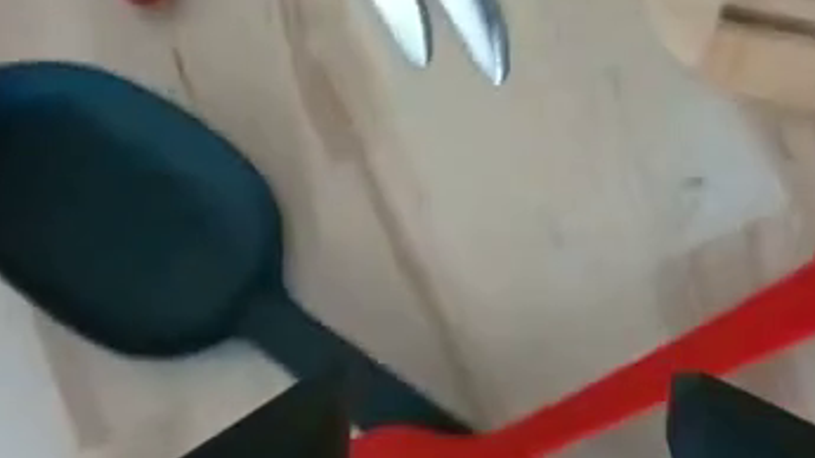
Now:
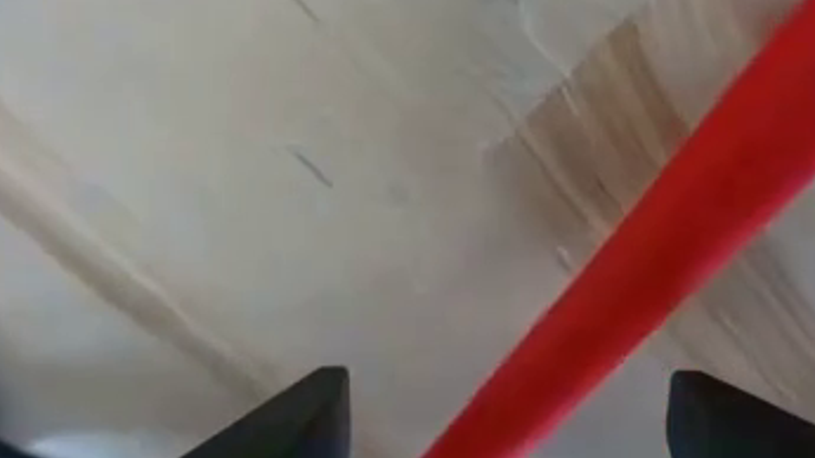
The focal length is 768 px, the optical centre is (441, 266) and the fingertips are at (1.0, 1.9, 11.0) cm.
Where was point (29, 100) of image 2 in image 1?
[419, 143]
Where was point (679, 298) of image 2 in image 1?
[735, 363]
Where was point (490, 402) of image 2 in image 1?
[596, 392]
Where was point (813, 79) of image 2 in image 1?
out of view
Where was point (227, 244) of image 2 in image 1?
[485, 258]
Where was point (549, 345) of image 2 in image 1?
[642, 374]
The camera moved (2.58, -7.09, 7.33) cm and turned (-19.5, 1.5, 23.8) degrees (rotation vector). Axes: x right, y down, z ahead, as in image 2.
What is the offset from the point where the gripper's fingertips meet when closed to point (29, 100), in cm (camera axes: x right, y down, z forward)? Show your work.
Match in image 1: (419, 143)
Lens distortion: small
Without the rotation = (419, 143) rotated by (19.5, -1.5, -23.8) degrees = (284, -117)
Disparity in x = 284 - 29 = 255 px
Pixels from centre = 284 - 441 = -157 px
Depth = (focal length · move right - pixels from centre · move ahead) / disparity = (768 · 2.58 - (-157) · 7.33) / 255 = (1981.44 - (-1150.81)) / 255 = 3132.25 / 255 = 12.3 cm
Right of the camera = (x - centre x) · depth / focal length = (29 - 441) · 12.3 / 768 = -6.6 cm
Down from the camera = (y - centre y) · depth / focal length = (100 - 266) · 12.3 / 768 = -2.7 cm
From the fingertips = (right, down, depth) - fingertips = (-6.6, -2.7, 12.3) - (1.0, 1.9, 11.0) = (-7.6, -4.6, 1.3) cm
Between the fingers? no
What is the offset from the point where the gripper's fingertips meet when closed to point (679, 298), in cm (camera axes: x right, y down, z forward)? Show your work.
Match in image 1: (735, 363)
Lens distortion: small
Without the rotation = (735, 363) rotated by (19.5, -1.5, -23.8) degrees = (684, -22)
Disparity in y = -22 - 298 = -320 px
Pixels from centre = -22 - 266 = -288 px
Depth = (focal length · move down - pixels from centre · move ahead) / disparity = (768 · (-7.09) - (-288) · 7.33) / (-320) = (-5445.12 - (-2111.04)) / (-320) = -3334.08 / (-320) = 10.4 cm
Right of the camera = (x - centre x) · depth / focal length = (679 - 441) · 10.4 / 768 = 3.2 cm
Down from the camera = (y - centre y) · depth / focal length = (298 - 266) · 10.4 / 768 = 0.4 cm
From the fingertips = (right, down, depth) - fingertips = (3.2, 0.4, 10.4) - (1.0, 1.9, 11.0) = (2.2, -1.5, -0.6) cm
Between the fingers? maybe
